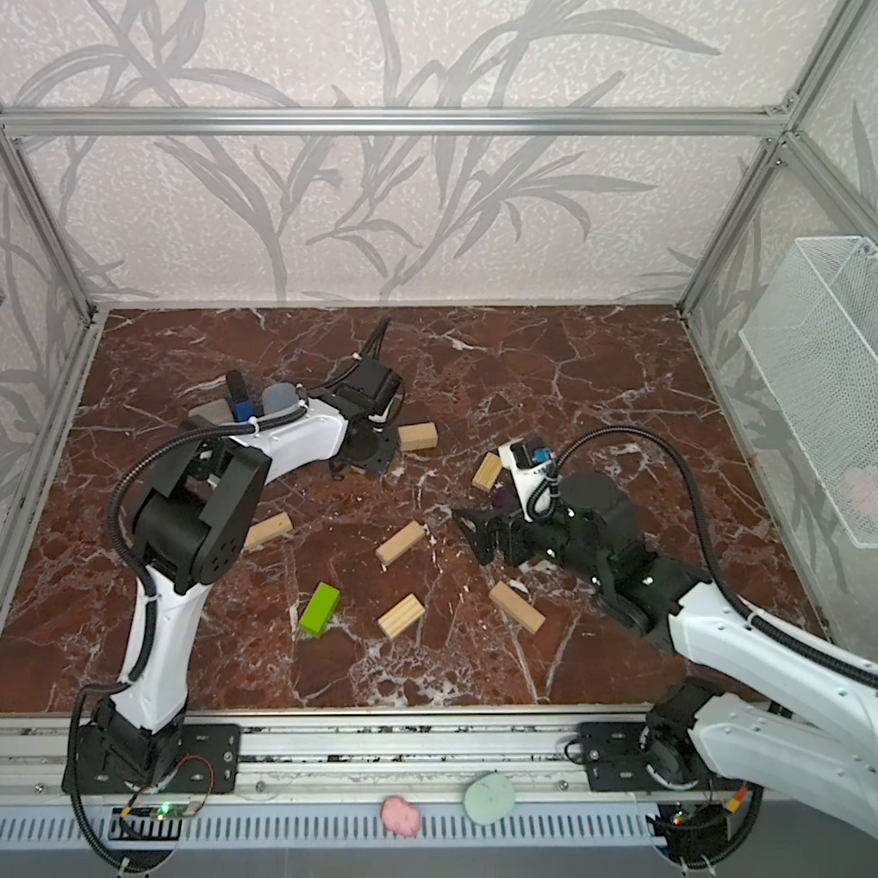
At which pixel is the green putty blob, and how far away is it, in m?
(489, 798), 0.707 m
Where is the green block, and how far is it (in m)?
(321, 604), 0.854 m
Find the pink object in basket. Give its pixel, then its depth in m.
(863, 488), 0.767 m
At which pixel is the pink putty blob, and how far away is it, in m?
(398, 816), 0.696 m
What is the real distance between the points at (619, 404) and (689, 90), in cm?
50.6
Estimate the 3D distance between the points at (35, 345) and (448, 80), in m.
0.82
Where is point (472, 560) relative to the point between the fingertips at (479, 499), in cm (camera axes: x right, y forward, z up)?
0.4, 7.6, -10.4
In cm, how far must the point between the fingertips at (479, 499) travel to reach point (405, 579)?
16.9
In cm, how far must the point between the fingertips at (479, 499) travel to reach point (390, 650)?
23.2
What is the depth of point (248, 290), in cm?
125.7
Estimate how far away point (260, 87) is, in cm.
94.5
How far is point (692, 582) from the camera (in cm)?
60.1
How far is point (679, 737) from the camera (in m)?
0.65
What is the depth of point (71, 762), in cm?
71.5
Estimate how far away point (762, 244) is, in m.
1.07
